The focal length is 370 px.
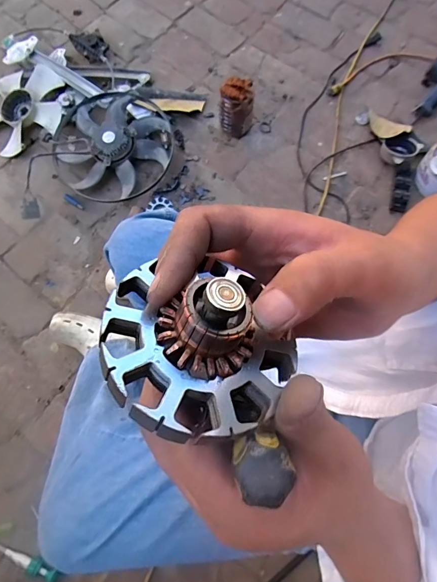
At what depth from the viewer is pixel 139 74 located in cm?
112.2

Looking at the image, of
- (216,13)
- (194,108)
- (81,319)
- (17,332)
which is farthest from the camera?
(216,13)

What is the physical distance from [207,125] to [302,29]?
0.483 meters

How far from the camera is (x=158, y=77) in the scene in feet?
3.729

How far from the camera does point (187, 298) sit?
0.138m

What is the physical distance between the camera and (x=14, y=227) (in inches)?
40.78

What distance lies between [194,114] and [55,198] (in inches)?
18.78

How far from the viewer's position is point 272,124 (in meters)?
1.082

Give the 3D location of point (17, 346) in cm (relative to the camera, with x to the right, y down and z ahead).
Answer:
(-49.8, 13.2, 96.1)

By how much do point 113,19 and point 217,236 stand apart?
1.436m

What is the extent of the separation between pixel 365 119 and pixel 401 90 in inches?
6.93

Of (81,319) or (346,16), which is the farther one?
(346,16)

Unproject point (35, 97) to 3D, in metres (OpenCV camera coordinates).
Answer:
(-0.552, -0.585, 1.083)

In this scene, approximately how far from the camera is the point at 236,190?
1.058m

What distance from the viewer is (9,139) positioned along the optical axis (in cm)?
108.4

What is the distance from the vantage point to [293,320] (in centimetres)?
14.1

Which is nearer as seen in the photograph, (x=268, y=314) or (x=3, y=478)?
(x=268, y=314)

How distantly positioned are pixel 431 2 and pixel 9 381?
172.6 centimetres

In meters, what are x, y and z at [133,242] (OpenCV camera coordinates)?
(-0.114, -0.067, 0.499)

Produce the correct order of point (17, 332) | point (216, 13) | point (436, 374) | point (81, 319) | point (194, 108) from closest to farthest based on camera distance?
1. point (436, 374)
2. point (81, 319)
3. point (17, 332)
4. point (194, 108)
5. point (216, 13)

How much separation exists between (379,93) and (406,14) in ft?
1.117

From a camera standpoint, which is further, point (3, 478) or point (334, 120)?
point (334, 120)

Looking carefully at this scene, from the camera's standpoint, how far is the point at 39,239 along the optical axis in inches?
40.50
